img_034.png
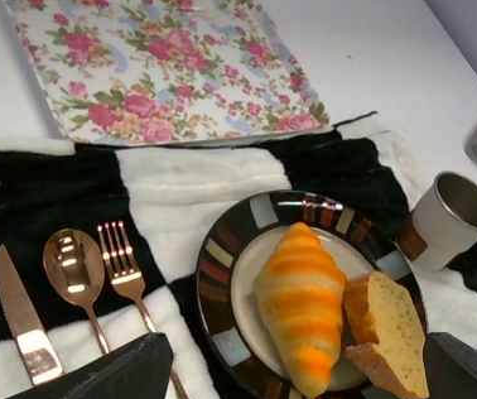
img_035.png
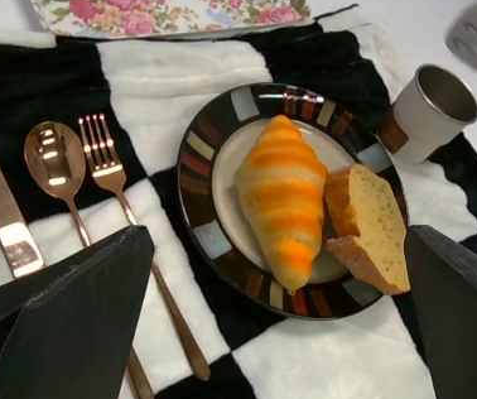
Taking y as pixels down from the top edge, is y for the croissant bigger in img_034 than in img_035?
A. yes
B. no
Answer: A
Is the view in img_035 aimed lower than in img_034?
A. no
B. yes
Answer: B
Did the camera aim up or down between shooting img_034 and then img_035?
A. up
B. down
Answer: B
